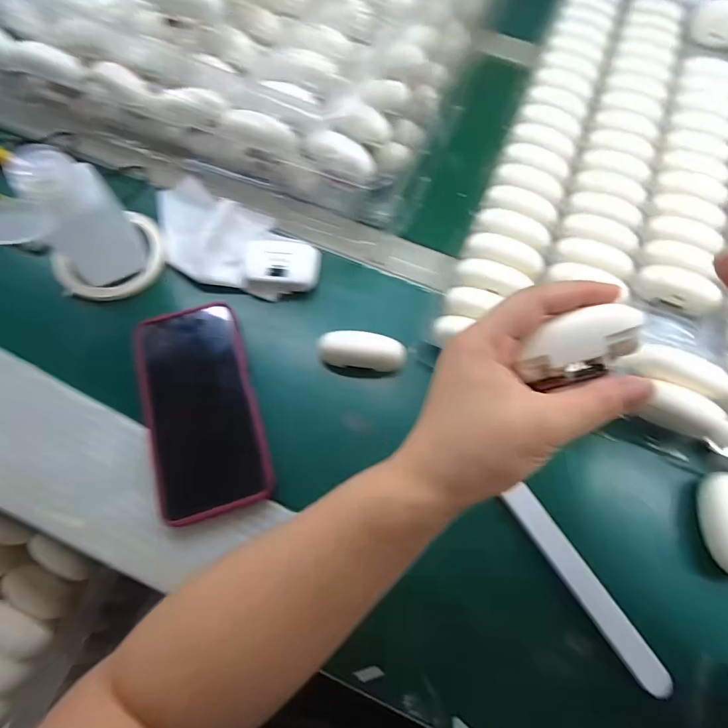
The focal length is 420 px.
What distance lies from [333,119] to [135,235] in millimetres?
200

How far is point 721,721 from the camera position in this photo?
10.26 inches

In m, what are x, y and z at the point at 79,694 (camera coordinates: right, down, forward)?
(-0.146, 0.170, 0.216)

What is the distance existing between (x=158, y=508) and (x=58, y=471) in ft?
0.27

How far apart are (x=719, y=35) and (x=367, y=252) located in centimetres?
54.0

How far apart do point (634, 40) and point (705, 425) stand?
18.29 inches

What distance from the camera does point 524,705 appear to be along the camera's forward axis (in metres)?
0.27

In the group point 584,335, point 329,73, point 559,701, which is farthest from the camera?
point 329,73

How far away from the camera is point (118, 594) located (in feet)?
1.37

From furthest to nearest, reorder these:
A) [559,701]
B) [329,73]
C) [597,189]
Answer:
[597,189], [329,73], [559,701]

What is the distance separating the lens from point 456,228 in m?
0.41

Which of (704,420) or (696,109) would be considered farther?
(696,109)

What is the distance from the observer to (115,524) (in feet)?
0.96

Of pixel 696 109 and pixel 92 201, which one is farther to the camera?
pixel 696 109

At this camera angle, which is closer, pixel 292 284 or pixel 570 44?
pixel 292 284

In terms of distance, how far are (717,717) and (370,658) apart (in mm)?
218

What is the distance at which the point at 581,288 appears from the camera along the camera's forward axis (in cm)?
20.3

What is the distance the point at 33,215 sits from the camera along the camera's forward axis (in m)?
0.28

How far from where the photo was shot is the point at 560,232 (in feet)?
1.29

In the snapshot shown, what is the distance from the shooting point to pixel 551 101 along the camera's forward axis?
446mm

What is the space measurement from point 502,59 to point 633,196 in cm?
23.0

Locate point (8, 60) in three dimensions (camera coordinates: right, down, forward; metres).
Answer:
(-0.319, -0.272, 0.377)

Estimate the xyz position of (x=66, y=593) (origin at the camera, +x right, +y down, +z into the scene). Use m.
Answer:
(-0.280, 0.217, 0.395)
